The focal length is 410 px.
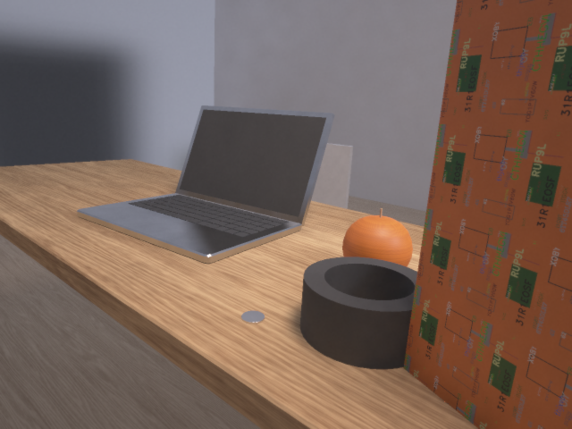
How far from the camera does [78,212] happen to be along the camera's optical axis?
646mm

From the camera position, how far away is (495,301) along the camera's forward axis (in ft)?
0.77

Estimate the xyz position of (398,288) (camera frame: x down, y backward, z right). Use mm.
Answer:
(67, -371, 102)

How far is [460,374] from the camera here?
0.26 metres

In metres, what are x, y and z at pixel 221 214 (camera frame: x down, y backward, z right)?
(0.001, -0.663, -0.105)

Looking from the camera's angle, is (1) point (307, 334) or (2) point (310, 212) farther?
(2) point (310, 212)

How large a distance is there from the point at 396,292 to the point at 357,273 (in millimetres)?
39

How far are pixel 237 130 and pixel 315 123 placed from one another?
165 mm

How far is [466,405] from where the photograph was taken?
0.849ft

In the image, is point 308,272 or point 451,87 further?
point 308,272

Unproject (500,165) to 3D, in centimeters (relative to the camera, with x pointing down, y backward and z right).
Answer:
(-2.7, -22.7, 12.0)

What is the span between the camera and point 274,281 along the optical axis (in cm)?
45.0

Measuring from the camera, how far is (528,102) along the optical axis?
0.692ft

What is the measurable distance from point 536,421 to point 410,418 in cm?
7.1

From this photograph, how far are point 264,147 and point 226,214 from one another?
141 mm

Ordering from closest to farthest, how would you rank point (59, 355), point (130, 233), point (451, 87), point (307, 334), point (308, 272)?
point (451, 87)
point (307, 334)
point (308, 272)
point (130, 233)
point (59, 355)

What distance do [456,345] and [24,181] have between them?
94.0 cm

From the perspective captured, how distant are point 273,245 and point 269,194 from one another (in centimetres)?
13.9

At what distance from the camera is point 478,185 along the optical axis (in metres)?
0.24

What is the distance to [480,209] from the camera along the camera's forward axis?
0.24 metres

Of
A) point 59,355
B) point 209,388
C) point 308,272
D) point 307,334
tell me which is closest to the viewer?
point 209,388

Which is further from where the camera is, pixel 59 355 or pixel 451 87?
pixel 59 355

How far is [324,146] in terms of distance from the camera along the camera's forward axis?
2.141 feet
